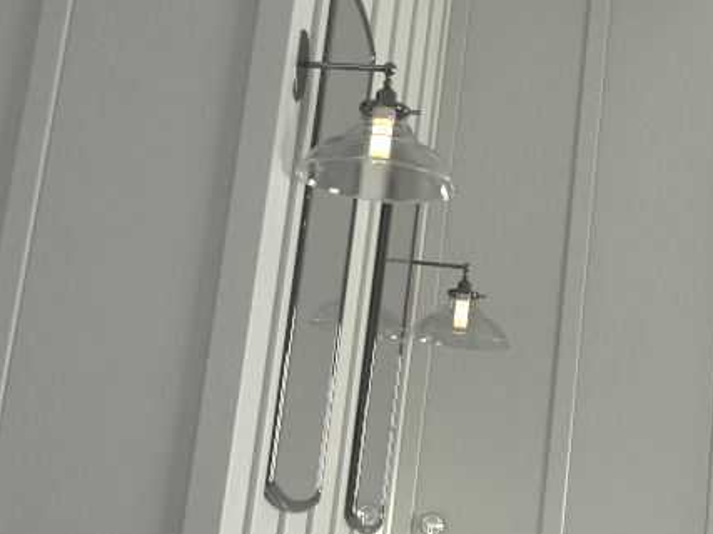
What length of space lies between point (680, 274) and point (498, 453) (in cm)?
61

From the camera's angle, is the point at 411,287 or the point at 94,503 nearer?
the point at 94,503

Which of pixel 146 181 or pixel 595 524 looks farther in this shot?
pixel 595 524

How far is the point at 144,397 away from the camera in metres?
2.05

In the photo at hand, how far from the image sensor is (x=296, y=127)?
2.25 metres

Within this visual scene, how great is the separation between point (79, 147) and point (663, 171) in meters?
2.02

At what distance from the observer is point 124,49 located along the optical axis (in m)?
2.16

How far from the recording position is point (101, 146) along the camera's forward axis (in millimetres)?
2137

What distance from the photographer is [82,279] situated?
82.6 inches

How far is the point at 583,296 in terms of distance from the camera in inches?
148

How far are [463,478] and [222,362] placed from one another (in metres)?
1.79

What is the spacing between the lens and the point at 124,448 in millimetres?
2038

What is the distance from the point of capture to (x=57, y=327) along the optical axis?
2088 mm

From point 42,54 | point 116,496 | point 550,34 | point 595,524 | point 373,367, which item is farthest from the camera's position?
point 550,34

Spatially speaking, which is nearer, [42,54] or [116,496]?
[116,496]

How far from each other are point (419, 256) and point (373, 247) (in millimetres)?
718

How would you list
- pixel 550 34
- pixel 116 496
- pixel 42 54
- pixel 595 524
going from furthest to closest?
pixel 550 34, pixel 595 524, pixel 42 54, pixel 116 496

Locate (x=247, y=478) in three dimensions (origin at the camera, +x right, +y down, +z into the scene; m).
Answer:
(-0.16, 0.30, 2.15)

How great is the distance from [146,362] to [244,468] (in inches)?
8.3

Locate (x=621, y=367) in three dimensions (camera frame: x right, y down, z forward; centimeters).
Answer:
(62, 24, 373)

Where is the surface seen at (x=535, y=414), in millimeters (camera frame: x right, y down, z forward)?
(419, 353, 3730)

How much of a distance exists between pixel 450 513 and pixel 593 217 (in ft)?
2.65

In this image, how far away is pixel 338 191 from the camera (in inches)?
89.7
